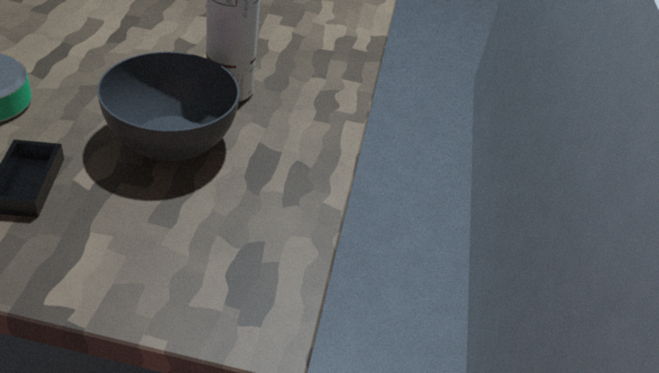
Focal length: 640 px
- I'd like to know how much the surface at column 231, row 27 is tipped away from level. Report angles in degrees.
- 90°
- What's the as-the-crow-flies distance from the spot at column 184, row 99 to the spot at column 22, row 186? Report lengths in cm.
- 18.3 centimeters
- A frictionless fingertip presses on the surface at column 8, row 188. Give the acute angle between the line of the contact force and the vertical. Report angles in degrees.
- 0°
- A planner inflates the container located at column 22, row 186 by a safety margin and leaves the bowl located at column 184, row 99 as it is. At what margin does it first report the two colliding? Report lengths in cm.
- 4.5 centimeters
